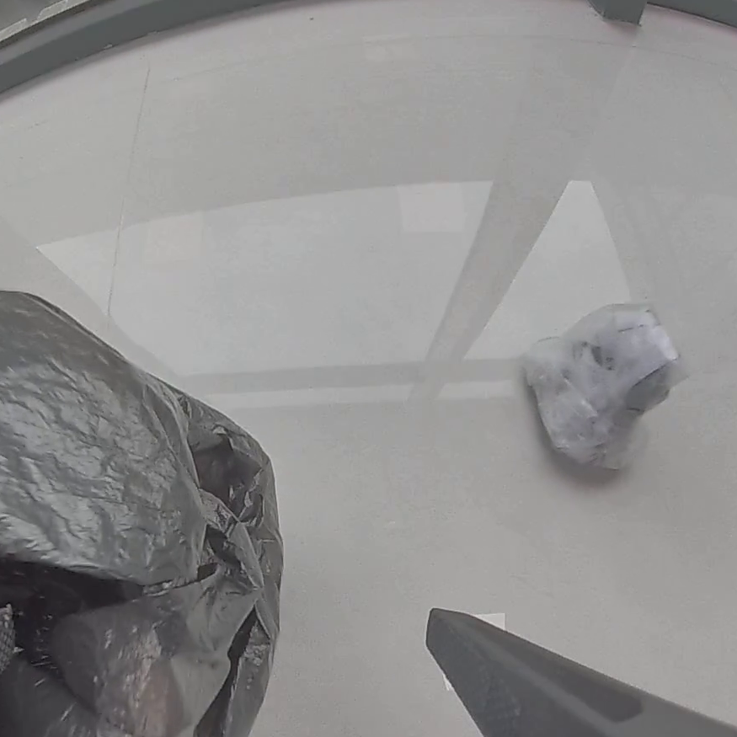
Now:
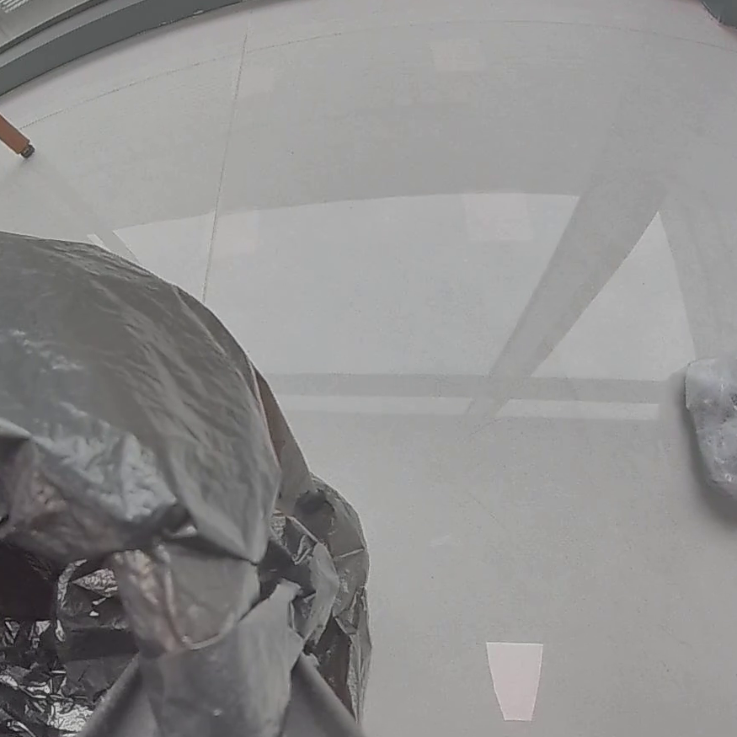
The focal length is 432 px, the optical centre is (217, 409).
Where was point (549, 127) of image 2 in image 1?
[408, 140]
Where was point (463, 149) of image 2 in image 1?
[327, 169]
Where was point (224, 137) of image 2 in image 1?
[125, 170]
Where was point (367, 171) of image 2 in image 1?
[243, 196]
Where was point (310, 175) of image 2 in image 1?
[195, 203]
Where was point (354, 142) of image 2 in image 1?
[233, 170]
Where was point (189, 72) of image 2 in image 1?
[97, 107]
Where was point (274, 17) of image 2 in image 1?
[173, 50]
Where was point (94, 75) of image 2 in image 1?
[15, 110]
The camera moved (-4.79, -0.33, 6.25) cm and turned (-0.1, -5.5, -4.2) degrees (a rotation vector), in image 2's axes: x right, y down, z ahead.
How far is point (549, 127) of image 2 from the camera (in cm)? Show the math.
Same point in image 1: (408, 140)
Lens distortion: too large to triangulate
Depth by eye ≈ 26.9 cm
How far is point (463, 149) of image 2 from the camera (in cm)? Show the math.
Same point in image 1: (327, 169)
Lens distortion: too large to triangulate
Depth by eye ≈ 29.6 cm
